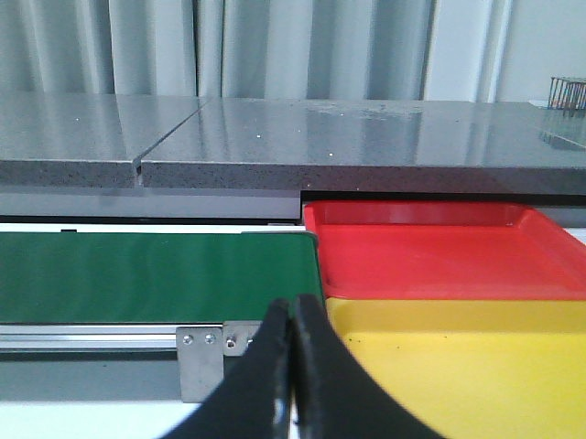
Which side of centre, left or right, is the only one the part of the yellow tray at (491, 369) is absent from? left
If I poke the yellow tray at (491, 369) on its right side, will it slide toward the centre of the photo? yes
